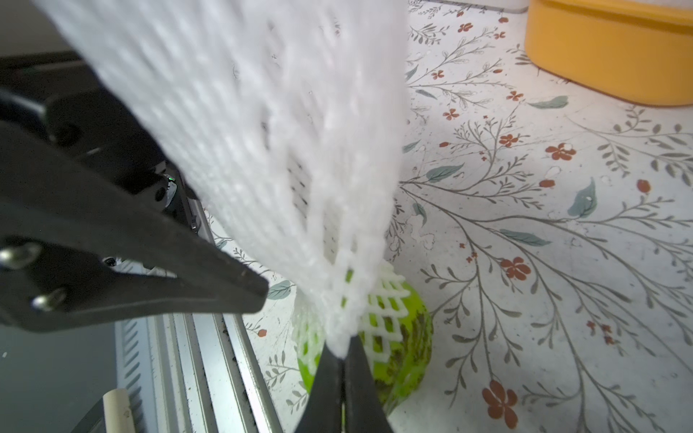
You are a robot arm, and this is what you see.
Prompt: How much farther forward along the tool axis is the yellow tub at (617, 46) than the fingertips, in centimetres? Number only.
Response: 13.2

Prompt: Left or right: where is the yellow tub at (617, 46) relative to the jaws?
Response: right

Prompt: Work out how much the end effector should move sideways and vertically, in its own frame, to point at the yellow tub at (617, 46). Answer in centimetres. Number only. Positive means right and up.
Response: [18.4, 10.9]

